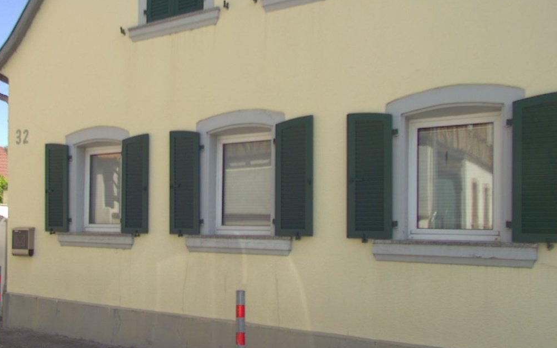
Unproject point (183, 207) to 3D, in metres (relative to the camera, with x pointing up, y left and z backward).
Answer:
(-0.37, 1.11, -6.42)

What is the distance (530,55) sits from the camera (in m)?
5.16

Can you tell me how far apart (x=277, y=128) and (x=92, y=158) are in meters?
2.96

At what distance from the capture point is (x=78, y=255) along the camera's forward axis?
705 cm

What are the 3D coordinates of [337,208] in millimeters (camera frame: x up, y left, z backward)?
(-342, -559, -5716)

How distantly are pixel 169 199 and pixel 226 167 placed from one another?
0.78m

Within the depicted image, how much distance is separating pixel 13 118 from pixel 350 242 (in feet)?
17.3

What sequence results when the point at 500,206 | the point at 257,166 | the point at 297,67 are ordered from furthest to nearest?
the point at 257,166
the point at 297,67
the point at 500,206

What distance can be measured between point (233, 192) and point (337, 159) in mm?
1394

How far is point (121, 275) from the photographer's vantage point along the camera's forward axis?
22.2 feet

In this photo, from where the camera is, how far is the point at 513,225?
16.7ft

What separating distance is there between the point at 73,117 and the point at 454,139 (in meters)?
4.68

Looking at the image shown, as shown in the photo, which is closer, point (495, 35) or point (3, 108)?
point (495, 35)

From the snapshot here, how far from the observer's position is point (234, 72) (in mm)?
6288

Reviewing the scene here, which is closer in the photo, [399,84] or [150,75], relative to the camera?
[399,84]

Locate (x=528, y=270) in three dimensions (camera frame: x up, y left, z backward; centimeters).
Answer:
(-79, -202, -501)

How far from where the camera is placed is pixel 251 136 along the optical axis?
6.49 m

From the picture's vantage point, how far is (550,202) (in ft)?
16.4

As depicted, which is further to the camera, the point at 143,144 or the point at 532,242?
the point at 143,144

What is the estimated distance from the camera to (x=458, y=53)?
5393mm

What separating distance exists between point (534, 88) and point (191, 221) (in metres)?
3.49

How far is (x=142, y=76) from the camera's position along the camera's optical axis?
22.5ft

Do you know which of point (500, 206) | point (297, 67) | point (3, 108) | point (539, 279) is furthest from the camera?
point (3, 108)
